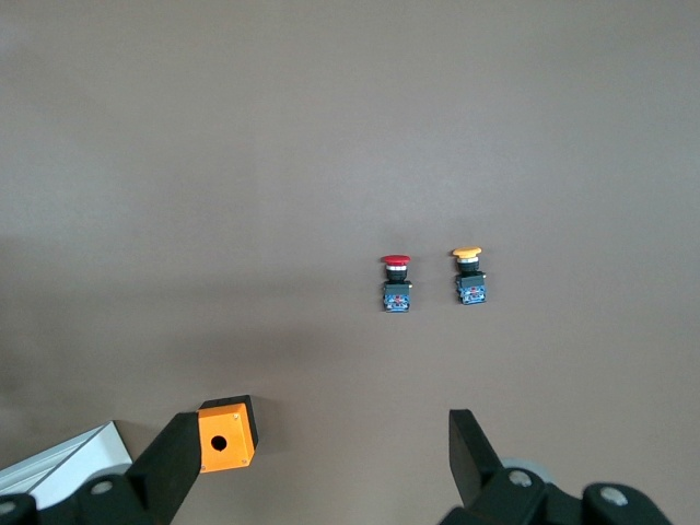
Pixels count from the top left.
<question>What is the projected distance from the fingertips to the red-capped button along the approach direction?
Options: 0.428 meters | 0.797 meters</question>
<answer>0.428 meters</answer>
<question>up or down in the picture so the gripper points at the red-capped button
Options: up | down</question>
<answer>up</answer>
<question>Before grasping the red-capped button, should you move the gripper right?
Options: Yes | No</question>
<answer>Yes</answer>
